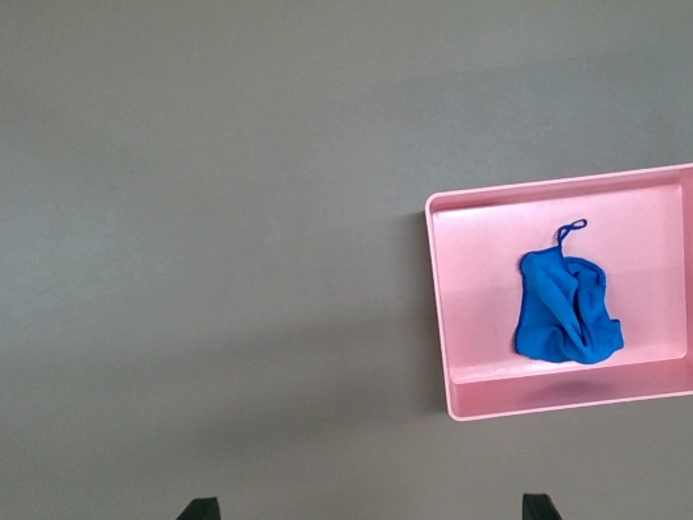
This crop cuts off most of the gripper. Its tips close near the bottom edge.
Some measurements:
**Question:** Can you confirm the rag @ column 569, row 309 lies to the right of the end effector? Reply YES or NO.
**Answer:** YES

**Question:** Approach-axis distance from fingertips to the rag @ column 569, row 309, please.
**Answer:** 40.2 cm

